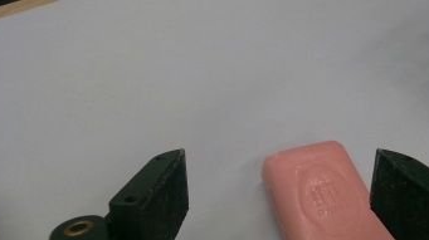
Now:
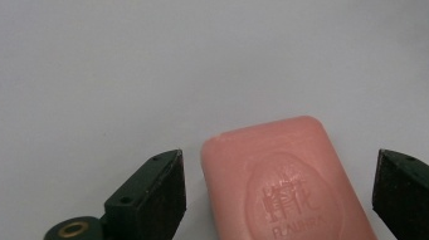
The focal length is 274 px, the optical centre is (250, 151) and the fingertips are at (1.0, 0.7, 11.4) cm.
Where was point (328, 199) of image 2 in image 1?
[351, 193]
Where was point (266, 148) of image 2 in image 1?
[308, 161]
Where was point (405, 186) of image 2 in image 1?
[402, 185]
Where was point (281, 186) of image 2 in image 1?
[320, 185]
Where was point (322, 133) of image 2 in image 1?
[344, 152]
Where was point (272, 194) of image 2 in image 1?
[315, 190]
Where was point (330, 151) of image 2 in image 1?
[350, 163]
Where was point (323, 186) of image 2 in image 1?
[347, 185]
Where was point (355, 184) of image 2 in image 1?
[367, 184]
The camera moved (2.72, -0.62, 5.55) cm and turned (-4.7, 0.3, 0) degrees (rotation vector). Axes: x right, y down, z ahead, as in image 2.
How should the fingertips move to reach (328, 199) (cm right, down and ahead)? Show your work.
Same point in image 1: (351, 193)
Lens distortion: small
Without the rotation = (351, 193) rotated by (4.7, -0.3, 0) degrees = (348, 170)
Shift in y = 170 − 199 = -29 px
Pixels from centre = 170 − 151 = 19 px
Depth = (focal length × move down − pixels from centre × move ahead) / shift = (274 × (-0.62) − 19 × 5.55) / (-29) = (-169.88 − 105.45) / (-29) = -275.33 / (-29) = 9.5 cm
Right of the camera = (x − centre x) × depth / focal length = (328 − 250) × 9.5 / 274 = 2.7 cm
Down from the camera = (y − centre y) × depth / focal length = (199 − 151) × 9.5 / 274 = 1.7 cm
Offset = (right, down, depth) − fingertips = (2.7, 1.7, 9.5) − (1.0, 0.7, 11.4) = (1.7, 1.0, -1.9) cm
Would closing now pinch that exact spot? yes
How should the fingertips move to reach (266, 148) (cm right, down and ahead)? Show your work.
Same point in image 1: (308, 161)
Lens distortion: small
Without the rotation = (308, 161) rotated by (4.7, -0.3, 0) degrees = (307, 139)
Shift in x = 307 − 266 = 41 px
Pixels from centre = 307 − 250 = 57 px
Depth = (focal length × move right − pixels from centre × move ahead) / shift = (274 × 2.72 − 57 × 5.55) / 41 = (745.28 − 316.35) / 41 = 428.93 / 41 = 10.5 cm
Right of the camera = (x − centre x) × depth / focal length = (266 − 250) × 10.5 / 274 = 0.6 cm
Down from the camera = (y − centre y) × depth / focal length = (148 − 151) × 10.5 / 274 = -0.1 cm
Offset = (right, down, depth) − fingertips = (0.6, -0.1, 10.5) − (1.0, 0.7, 11.4) = (-0.4, -0.8, -0.9) cm
Would closing now pinch that exact spot? maybe
